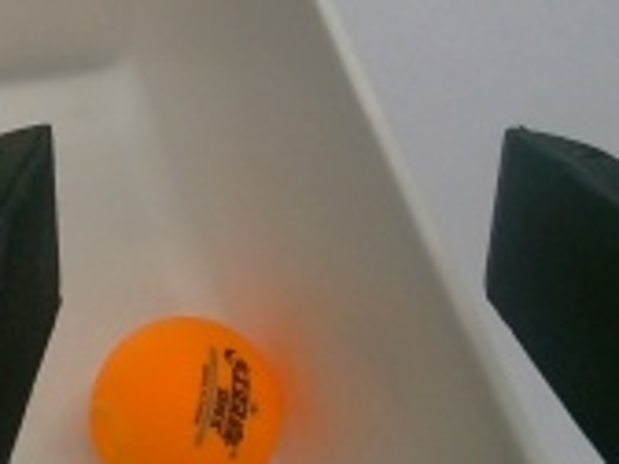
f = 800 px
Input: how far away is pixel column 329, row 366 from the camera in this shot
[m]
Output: It's about 0.161 m away.
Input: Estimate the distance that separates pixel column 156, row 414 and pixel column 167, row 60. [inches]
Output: About 3.6 in, straight-line.
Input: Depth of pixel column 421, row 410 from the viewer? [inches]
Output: Estimated at 5.3 in.
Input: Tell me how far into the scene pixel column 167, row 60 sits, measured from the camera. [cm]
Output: Looks like 20.5 cm.
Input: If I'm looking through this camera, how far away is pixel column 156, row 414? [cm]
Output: 16.5 cm.
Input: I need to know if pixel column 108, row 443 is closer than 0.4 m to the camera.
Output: Yes.
